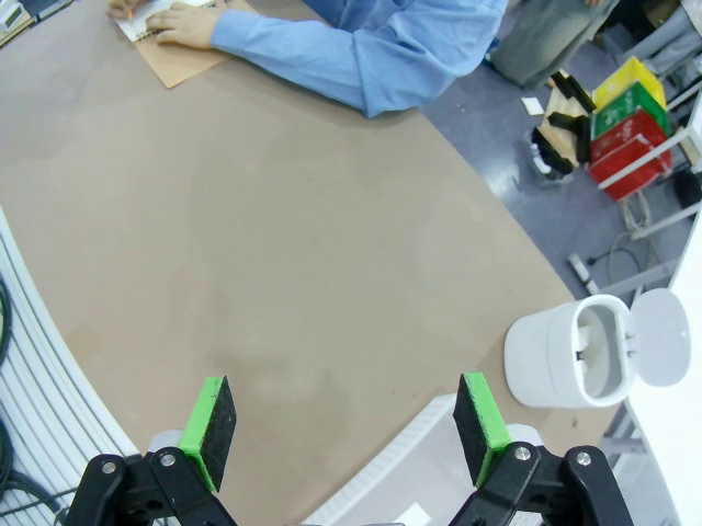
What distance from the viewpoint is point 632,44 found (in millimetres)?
2734

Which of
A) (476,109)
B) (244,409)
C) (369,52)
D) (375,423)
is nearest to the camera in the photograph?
(244,409)

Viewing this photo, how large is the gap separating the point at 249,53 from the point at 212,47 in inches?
2.72

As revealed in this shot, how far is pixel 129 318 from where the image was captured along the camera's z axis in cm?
41.0

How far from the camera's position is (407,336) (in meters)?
0.484

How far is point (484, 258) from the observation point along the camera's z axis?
1.779 ft

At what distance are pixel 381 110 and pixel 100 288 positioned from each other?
439mm

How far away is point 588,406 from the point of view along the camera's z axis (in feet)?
1.230

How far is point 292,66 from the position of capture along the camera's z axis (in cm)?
50.3

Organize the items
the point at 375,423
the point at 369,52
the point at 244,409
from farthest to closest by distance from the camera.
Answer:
the point at 369,52
the point at 375,423
the point at 244,409

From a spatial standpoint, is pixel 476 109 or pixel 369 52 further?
pixel 476 109

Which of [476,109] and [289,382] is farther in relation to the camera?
[476,109]

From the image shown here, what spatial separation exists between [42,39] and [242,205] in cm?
53.7

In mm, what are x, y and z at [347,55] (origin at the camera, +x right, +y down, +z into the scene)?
(-5, -297, 493)

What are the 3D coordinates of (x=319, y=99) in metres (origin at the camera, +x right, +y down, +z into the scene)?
(-0.046, -0.253, 0.548)

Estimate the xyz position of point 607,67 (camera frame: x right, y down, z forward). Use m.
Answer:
(2.012, -1.603, 2.378)

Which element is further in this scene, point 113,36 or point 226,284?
point 113,36

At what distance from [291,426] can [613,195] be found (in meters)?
2.254

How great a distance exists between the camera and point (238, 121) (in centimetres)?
50.8

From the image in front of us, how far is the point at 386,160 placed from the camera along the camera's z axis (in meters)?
0.545

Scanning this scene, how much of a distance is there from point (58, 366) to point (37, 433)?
0.309 ft

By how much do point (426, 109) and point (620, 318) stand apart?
1.538 m

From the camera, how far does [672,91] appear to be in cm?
232.5
